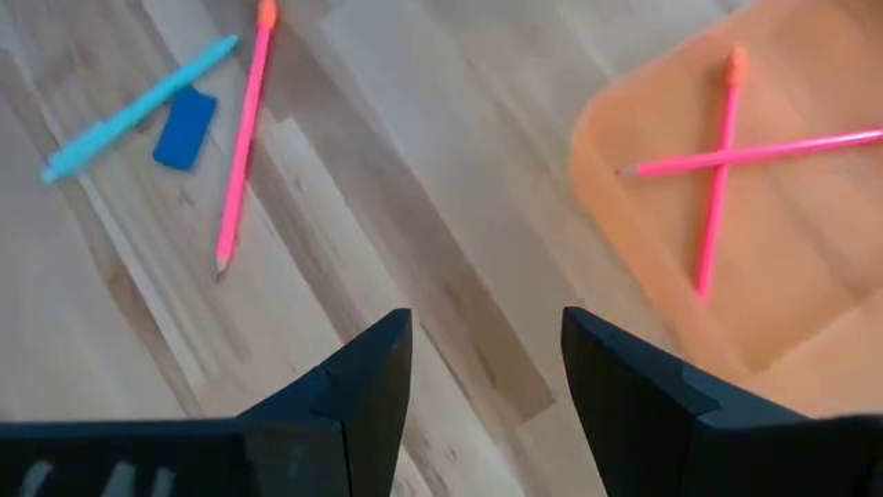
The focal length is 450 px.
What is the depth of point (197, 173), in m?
0.274
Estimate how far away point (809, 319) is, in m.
0.262
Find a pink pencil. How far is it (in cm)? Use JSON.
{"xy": [244, 138], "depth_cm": 27.2}
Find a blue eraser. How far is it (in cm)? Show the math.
Pixel: (184, 111)
Edge pixels: (170, 168), (198, 91)
Span in pixels = sqrt((198 - 170)^2 + (168 - 91)^2) = 82 px
Actual span ≈ 5.1 cm
Depth = focal length * actual span / span in pixels = 450 * 5.1 / 82 = 28.0 cm
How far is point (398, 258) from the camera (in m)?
0.268
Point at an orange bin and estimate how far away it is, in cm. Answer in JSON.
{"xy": [773, 278], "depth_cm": 26.5}
